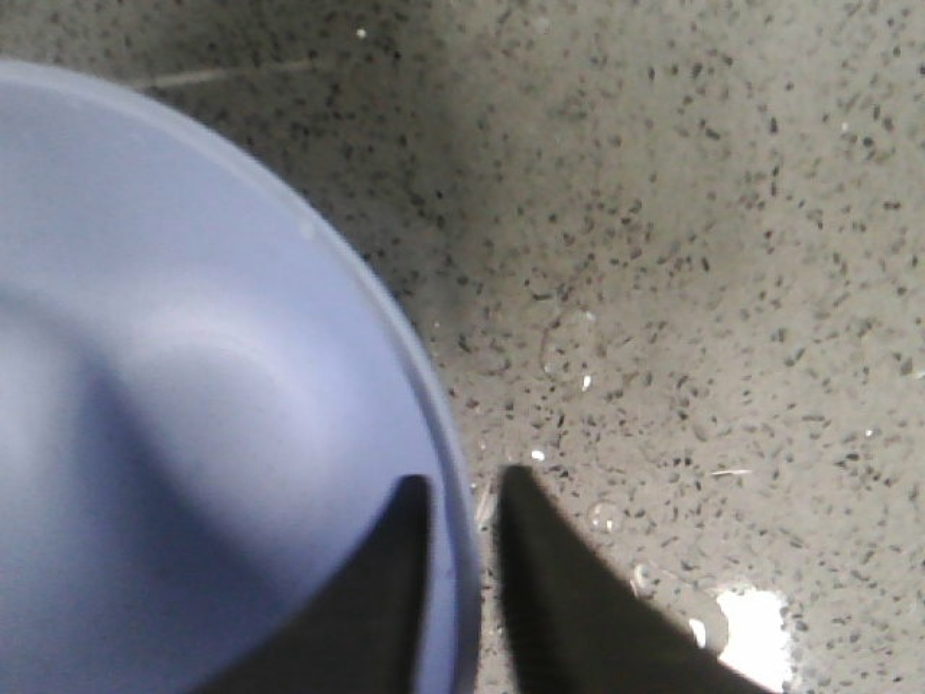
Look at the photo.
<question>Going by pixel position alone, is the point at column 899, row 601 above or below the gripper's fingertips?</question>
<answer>below</answer>
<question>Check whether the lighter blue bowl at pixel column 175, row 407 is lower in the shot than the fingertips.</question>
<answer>no</answer>
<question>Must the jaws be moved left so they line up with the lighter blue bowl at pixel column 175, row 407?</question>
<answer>yes</answer>
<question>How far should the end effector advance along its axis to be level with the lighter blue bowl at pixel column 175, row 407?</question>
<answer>2.1 inches</answer>
